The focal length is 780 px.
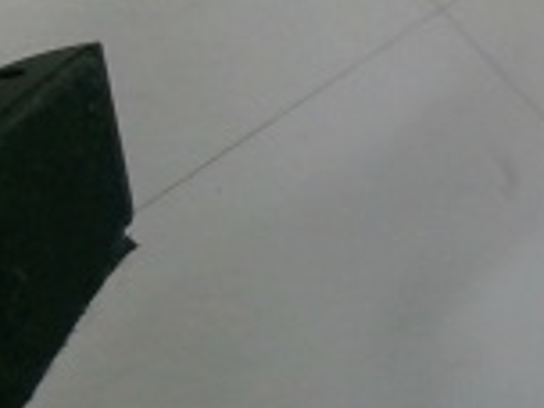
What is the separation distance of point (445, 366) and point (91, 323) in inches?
3.06

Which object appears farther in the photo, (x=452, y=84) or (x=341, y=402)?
(x=452, y=84)

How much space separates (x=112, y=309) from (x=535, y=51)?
0.408 feet

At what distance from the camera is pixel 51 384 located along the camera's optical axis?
17.7cm

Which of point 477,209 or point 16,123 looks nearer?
point 16,123

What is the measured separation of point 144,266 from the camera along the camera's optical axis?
0.185 m

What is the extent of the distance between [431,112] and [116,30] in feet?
0.271

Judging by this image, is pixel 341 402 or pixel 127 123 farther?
pixel 127 123

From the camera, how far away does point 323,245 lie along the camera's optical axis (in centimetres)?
18.5

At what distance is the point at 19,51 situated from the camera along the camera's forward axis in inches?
8.08

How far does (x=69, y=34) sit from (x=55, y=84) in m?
0.122

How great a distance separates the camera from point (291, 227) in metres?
0.187

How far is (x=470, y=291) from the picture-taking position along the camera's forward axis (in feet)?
0.590

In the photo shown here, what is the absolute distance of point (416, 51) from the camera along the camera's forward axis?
0.203m

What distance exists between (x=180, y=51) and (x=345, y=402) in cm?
9.6

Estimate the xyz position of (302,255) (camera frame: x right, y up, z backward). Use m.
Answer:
(0.008, -0.012, -0.184)

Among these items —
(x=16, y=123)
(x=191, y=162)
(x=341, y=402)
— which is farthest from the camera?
(x=191, y=162)

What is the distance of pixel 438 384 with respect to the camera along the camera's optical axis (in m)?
0.173

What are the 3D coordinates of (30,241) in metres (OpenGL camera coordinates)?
(-0.025, -0.004, -0.089)

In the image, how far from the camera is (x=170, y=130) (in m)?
0.196

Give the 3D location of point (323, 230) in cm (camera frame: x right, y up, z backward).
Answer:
(1.3, -0.6, -18.6)

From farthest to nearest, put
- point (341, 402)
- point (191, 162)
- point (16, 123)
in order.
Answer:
1. point (191, 162)
2. point (341, 402)
3. point (16, 123)

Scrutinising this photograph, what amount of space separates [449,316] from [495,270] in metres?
0.016
